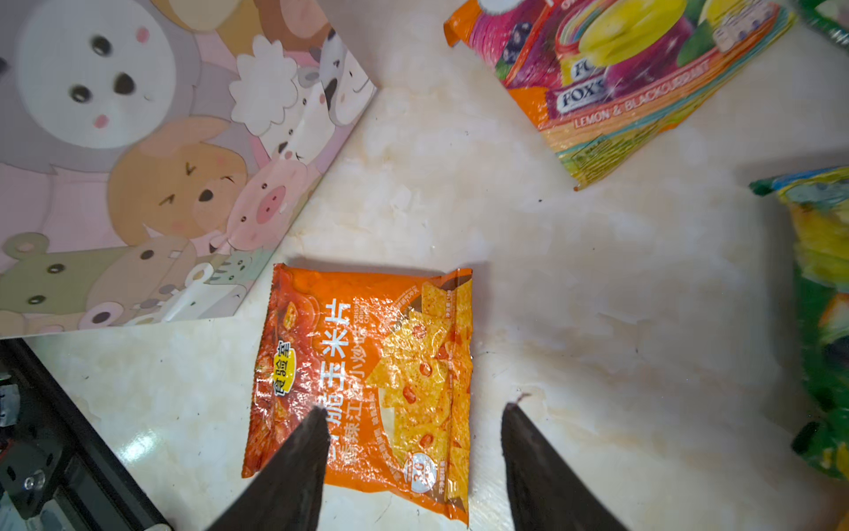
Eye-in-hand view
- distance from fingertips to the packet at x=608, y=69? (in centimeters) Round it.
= 20
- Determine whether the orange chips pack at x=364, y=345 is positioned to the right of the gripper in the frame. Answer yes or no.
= no
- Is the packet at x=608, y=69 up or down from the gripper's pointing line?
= up
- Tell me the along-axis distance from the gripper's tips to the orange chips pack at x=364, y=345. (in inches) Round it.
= 3
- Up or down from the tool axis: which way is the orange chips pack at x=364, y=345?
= down
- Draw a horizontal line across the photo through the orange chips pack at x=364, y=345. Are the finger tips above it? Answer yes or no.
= no
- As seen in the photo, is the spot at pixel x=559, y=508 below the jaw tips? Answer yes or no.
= yes
